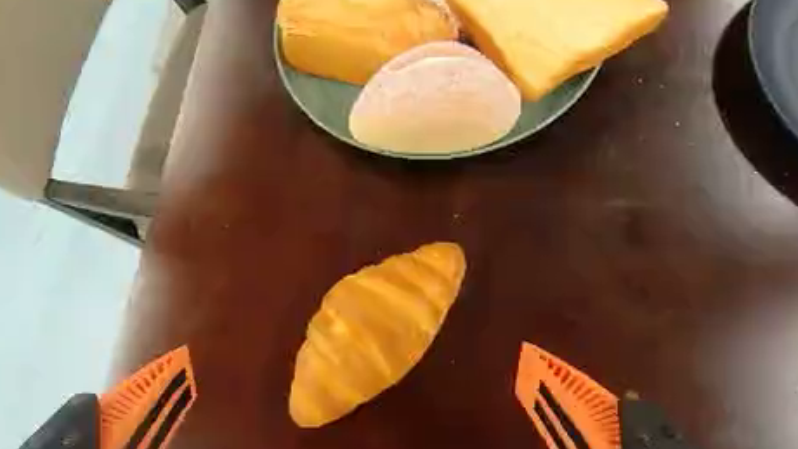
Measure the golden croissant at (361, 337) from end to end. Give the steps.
True size ≈ 14.0 cm
Edges: (290, 409), (454, 245)
Size in pixels = √((454 − 290)² + (409 − 245)²) = 232 px
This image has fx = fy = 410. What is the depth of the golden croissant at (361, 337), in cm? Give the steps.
Depth = focal length × true size / size in pixels = 410 × 14.0 / 232 = 24.7 cm
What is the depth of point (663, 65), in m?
0.302
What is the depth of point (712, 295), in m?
0.252
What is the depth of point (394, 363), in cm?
23.3
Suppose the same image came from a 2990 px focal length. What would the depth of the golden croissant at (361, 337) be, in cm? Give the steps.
Depth = focal length × true size / size in pixels = 2990 × 14.0 / 232 = 180.4 cm
